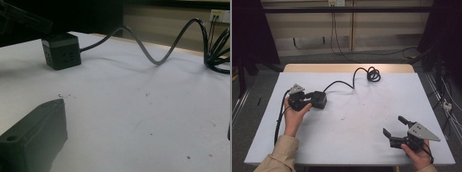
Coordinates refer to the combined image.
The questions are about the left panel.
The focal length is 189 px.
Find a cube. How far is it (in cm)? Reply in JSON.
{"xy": [61, 50], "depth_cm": 35.3}
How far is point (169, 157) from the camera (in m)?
0.181
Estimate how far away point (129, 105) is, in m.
0.259
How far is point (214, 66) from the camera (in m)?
0.357
